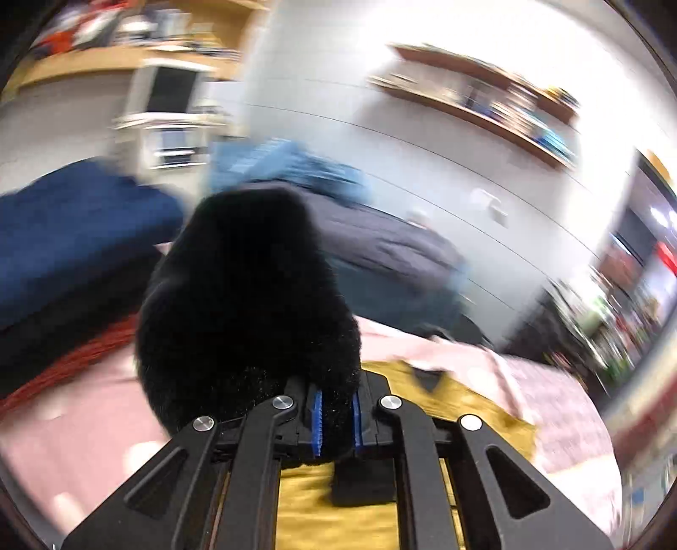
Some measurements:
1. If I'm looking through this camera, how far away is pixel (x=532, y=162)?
104.3 cm
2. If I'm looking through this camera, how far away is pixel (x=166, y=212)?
31.0 cm
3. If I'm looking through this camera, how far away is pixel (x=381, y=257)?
97.7 cm
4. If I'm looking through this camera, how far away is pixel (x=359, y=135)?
155.7 cm
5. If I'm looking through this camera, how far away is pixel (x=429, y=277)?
93.4 cm
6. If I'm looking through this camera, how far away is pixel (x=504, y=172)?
115.8 cm
